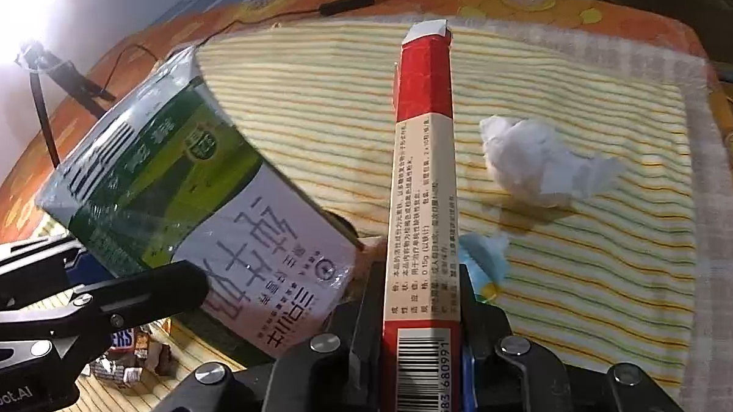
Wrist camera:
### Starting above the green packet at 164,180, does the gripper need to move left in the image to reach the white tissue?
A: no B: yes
A

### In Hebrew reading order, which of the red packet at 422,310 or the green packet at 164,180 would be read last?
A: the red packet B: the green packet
B

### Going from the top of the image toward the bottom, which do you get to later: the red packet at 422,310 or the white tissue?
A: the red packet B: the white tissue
A

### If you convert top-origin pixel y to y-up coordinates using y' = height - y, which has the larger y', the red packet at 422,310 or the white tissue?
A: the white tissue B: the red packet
A

